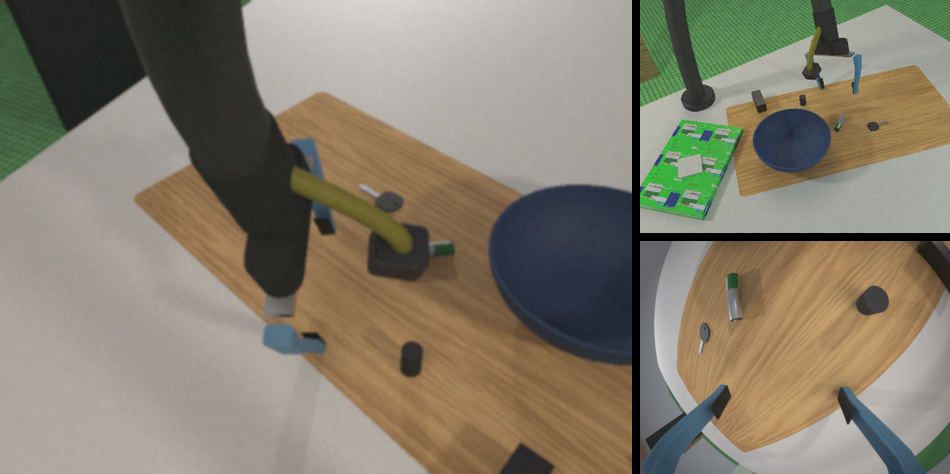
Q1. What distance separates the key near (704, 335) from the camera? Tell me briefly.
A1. The camera is 5.3 inches from the key near (704, 335).

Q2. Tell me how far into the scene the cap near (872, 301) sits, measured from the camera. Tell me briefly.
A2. 2.1 inches or so.

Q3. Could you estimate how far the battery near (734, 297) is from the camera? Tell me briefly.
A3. The camera is 3.7 inches from the battery near (734, 297).

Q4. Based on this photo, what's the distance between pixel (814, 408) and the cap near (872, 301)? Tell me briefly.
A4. Straight line: 4.2 inches.

